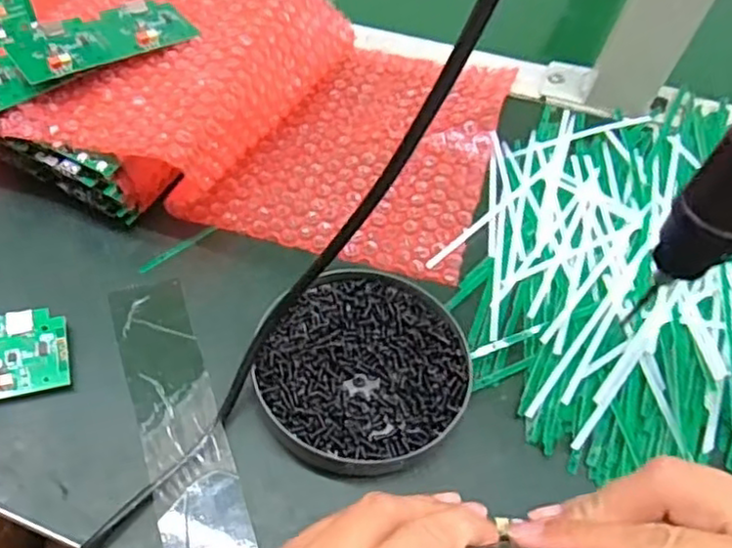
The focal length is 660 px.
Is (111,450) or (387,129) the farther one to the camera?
(387,129)

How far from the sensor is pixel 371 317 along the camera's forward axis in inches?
14.69

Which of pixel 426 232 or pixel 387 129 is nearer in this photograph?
pixel 426 232

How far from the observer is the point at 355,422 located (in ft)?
1.11

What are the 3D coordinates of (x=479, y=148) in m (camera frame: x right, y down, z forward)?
(0.070, -0.082, 0.478)

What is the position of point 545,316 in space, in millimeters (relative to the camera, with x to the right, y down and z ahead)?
(97, 26, 404)

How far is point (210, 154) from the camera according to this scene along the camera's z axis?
0.38m

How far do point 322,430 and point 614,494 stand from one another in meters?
0.13

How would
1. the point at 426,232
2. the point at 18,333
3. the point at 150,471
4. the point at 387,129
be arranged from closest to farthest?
the point at 150,471, the point at 18,333, the point at 426,232, the point at 387,129

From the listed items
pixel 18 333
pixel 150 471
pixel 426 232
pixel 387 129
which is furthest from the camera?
pixel 387 129

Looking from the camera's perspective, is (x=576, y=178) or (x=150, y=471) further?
(x=576, y=178)

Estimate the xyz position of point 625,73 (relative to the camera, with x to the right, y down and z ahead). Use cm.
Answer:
(16.4, -13.0, 49.5)

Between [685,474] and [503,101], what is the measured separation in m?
0.31

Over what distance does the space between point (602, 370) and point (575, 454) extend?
51 millimetres

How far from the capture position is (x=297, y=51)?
0.46 meters

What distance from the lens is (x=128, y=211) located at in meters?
0.40

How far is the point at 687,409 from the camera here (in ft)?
1.24

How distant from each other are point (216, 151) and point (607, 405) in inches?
10.05

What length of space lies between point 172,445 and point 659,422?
0.26 m

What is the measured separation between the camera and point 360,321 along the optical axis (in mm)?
371

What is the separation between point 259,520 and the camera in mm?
317

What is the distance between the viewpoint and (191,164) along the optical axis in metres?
0.37

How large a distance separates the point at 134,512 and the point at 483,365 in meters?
0.21
